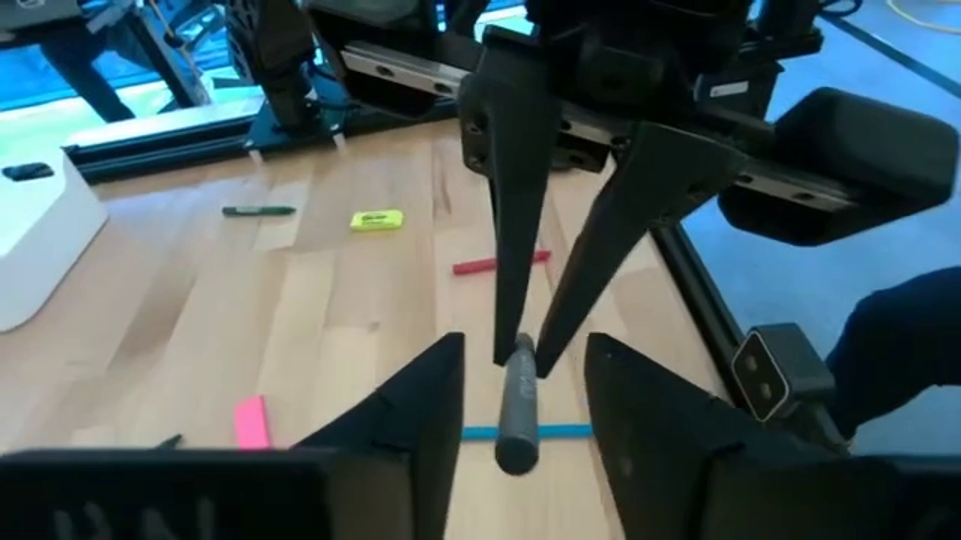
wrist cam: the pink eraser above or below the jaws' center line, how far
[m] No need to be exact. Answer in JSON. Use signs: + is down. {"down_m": 0.16}
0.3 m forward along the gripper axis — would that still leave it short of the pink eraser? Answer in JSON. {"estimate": false}
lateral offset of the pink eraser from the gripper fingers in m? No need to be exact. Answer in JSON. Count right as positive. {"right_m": -0.18}
